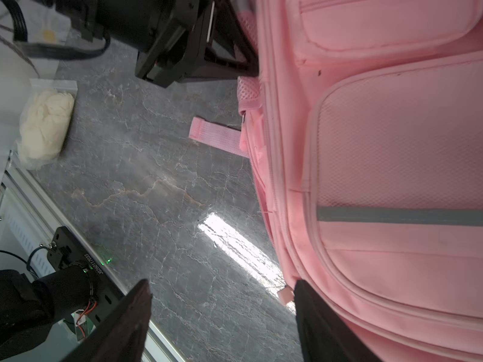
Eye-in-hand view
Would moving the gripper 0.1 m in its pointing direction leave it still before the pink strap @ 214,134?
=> Yes.
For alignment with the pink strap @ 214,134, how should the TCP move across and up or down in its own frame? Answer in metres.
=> Left 0.006 m, up 0.020 m.
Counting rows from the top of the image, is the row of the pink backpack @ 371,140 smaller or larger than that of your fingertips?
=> Smaller.
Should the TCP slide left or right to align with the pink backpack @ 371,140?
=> Right.
